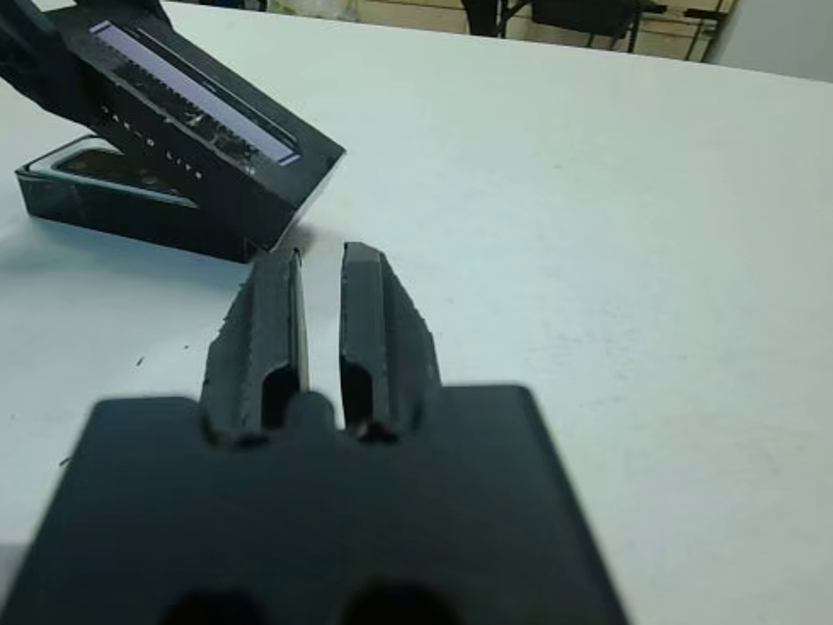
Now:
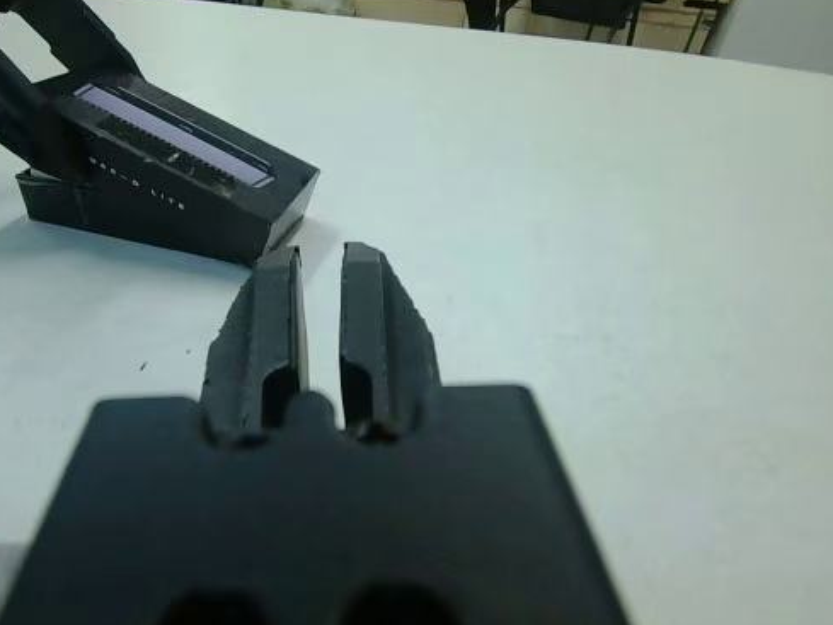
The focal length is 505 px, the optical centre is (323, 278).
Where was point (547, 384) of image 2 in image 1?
[548, 384]
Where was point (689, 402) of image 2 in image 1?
[690, 405]
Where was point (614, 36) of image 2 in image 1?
[614, 45]
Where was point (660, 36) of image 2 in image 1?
[660, 45]
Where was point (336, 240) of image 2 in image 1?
[336, 243]
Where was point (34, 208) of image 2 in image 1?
[34, 205]
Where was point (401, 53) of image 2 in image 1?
[403, 59]
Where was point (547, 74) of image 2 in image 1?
[548, 80]
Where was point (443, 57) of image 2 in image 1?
[445, 63]
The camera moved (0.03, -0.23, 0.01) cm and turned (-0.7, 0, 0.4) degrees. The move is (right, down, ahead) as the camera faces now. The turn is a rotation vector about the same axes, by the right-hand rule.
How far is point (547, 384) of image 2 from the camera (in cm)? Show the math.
Same point in image 1: (548, 384)
Lens distortion: small
Without the rotation = (548, 384) rotated by (0.7, 0, -0.4) degrees = (548, 376)
Parallax in y = 376 - 384 = -8 px, too small to triangulate
Estimated depth ≈ 16.7 cm
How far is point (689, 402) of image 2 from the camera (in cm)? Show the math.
Same point in image 1: (690, 405)
Lens distortion: small
Without the rotation = (690, 405) rotated by (0.7, 0, -0.4) degrees = (690, 396)
Parallax in y = 396 - 402 = -6 px, too small to triangulate
Estimated depth ≈ 16.6 cm
